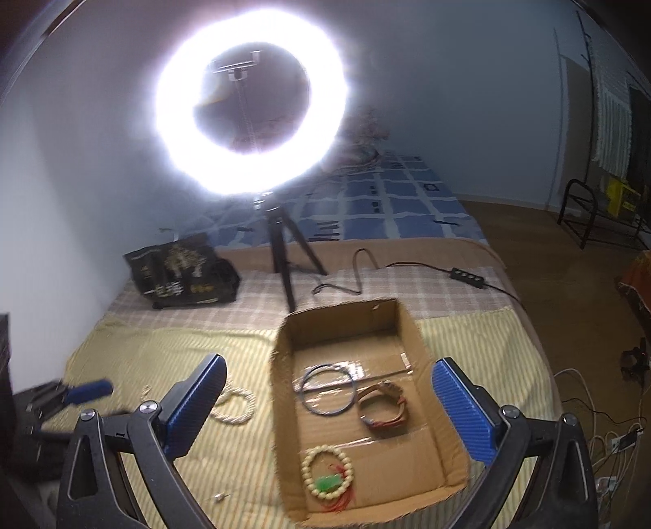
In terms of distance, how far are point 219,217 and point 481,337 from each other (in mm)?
915

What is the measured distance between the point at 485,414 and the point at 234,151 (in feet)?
1.279

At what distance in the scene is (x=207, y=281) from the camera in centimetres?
43.6

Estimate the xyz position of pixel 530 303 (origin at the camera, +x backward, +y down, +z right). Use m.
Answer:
(-0.772, 0.085, 0.831)

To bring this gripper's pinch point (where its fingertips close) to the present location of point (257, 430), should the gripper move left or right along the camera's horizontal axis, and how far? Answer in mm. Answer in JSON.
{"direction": "left", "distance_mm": 89}

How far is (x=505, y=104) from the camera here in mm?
991

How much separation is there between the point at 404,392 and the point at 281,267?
0.273 m

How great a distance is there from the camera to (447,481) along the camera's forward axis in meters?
0.181

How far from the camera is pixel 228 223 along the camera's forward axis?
0.809 m

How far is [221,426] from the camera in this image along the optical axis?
274mm

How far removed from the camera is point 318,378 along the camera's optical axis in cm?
31.6

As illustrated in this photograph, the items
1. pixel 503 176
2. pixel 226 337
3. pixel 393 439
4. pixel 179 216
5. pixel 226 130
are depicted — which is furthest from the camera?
pixel 503 176

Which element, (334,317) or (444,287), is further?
(444,287)

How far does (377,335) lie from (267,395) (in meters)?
0.180

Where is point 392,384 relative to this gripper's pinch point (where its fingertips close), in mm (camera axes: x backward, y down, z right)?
(-138, 82, 75)

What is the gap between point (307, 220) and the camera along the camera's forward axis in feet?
2.414

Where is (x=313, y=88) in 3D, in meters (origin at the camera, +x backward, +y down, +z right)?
(-0.243, -0.242, -0.017)

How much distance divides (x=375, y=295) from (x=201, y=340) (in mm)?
319

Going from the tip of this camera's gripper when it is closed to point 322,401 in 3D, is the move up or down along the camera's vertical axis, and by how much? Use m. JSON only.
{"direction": "down", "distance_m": 0.113}

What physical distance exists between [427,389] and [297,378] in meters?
0.169

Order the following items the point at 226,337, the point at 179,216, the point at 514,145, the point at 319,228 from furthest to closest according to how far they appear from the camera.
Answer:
the point at 514,145 → the point at 179,216 → the point at 319,228 → the point at 226,337

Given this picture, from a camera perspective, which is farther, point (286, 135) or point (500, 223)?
point (500, 223)

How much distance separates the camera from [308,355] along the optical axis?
13.63 inches

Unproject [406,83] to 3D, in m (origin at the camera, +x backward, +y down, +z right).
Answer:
(-1.089, -1.191, 0.474)

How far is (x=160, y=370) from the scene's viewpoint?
13.70 inches

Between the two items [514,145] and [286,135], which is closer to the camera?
[286,135]

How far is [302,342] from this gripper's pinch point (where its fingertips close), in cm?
23.8
